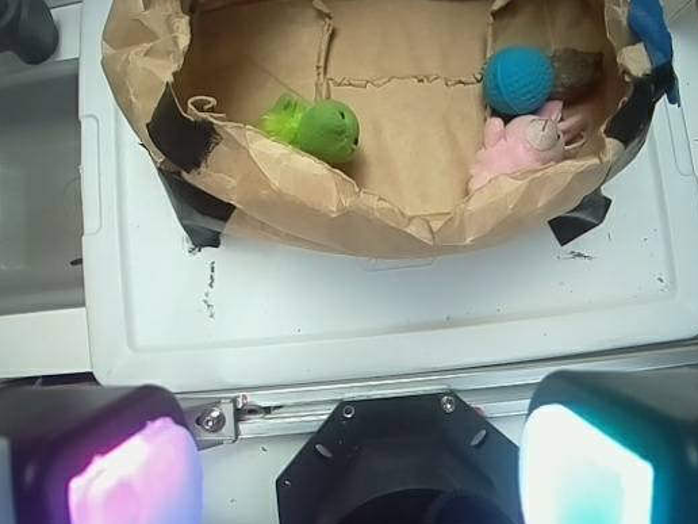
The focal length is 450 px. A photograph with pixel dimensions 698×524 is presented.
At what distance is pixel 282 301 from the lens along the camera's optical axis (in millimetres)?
288

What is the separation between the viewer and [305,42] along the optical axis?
29.3 centimetres

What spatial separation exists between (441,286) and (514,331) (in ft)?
0.18

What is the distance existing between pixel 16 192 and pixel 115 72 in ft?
0.78

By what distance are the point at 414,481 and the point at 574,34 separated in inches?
11.40

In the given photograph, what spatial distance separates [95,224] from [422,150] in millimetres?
224

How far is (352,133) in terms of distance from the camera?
24.2 cm

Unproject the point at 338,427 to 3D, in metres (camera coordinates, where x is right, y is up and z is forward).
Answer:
(-0.006, -0.102, 0.275)

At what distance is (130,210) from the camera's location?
0.964ft

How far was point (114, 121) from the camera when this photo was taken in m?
0.30

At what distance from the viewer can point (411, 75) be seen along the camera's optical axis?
0.29m

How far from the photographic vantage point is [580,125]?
10.95 inches

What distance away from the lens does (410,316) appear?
28.6 cm

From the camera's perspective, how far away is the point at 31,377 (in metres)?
0.30

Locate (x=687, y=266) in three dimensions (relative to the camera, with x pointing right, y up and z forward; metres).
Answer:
(0.226, -0.003, 0.286)

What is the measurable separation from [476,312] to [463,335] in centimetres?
1.7

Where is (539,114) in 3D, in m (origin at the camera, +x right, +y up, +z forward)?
(0.119, 0.092, 0.274)

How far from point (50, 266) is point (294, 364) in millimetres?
227
